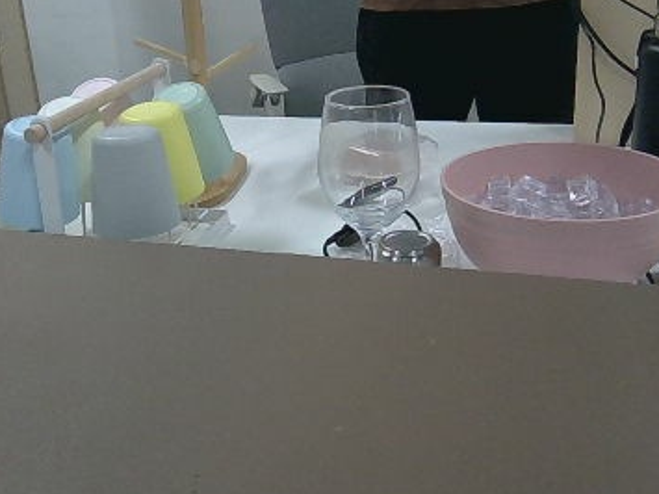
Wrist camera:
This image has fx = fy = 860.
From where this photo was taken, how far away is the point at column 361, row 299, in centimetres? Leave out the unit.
53.5
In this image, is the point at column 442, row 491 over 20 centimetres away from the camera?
Yes
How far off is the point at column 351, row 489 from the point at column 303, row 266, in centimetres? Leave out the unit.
22.5
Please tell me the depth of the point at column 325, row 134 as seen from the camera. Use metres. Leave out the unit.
0.631
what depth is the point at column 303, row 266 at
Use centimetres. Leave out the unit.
58.2
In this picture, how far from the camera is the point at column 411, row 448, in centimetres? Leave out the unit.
40.2
